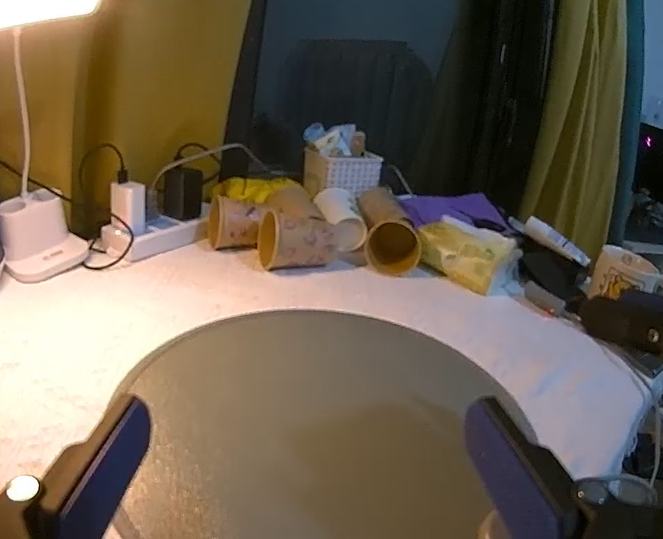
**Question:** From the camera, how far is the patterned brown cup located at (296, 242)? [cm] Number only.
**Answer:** 48.8

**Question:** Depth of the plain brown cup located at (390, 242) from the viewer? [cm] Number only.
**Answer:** 56.4

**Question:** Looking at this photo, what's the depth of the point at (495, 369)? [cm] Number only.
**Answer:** 37.6

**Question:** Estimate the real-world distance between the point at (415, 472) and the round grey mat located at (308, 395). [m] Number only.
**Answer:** 0.100

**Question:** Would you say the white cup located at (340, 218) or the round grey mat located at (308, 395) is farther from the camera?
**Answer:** white cup

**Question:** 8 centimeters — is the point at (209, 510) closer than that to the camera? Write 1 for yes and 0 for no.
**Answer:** 0

